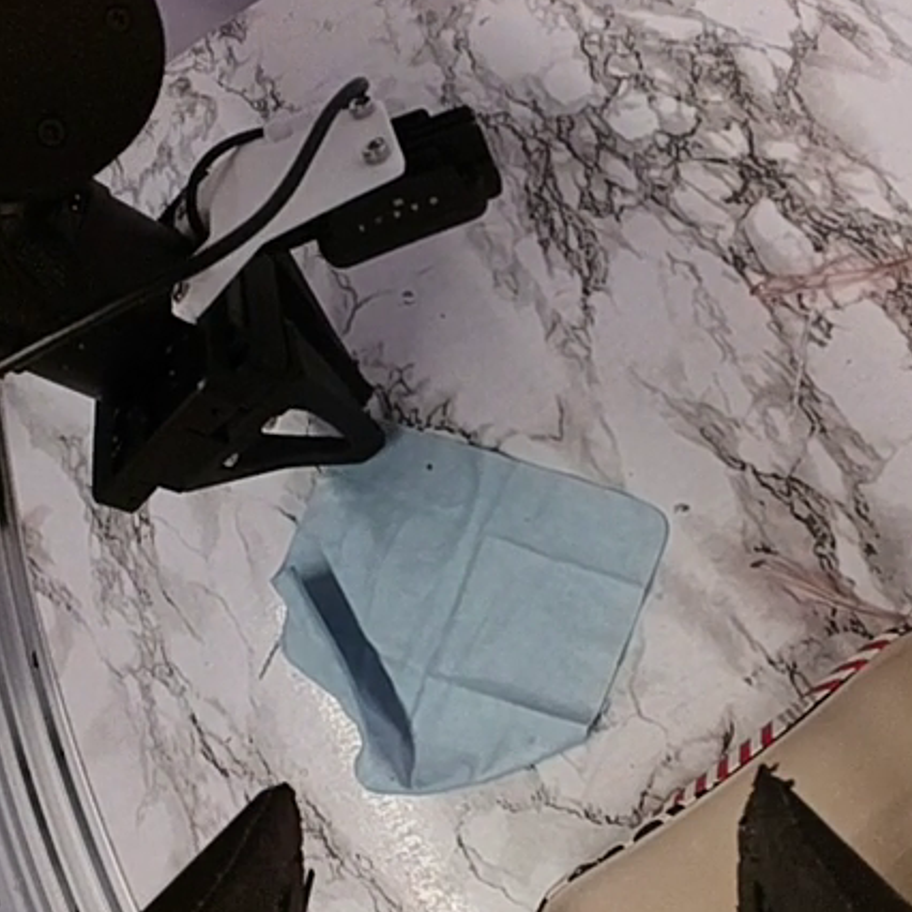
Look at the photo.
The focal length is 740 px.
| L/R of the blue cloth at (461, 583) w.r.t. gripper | Left |
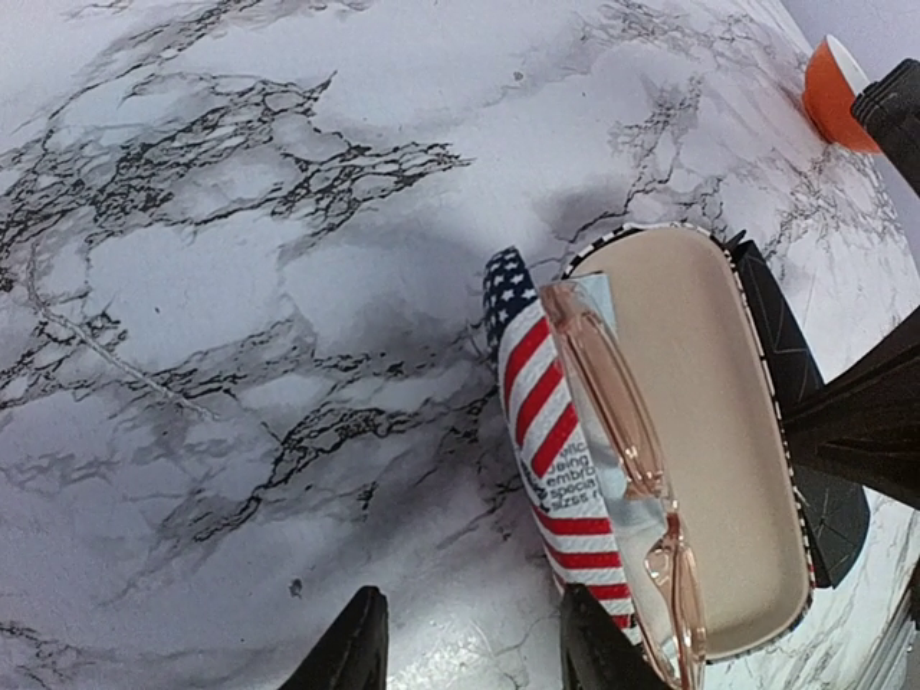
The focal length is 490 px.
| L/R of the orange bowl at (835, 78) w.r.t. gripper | Right |
